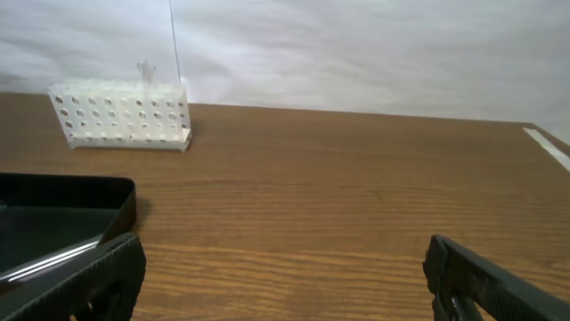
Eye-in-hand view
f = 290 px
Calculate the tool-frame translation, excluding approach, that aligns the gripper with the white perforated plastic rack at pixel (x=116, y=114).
258 millimeters left and 68 millimeters down

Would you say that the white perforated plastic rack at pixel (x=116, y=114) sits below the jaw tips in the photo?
no

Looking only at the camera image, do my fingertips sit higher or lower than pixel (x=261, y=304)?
higher

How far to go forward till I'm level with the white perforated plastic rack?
340 millimeters

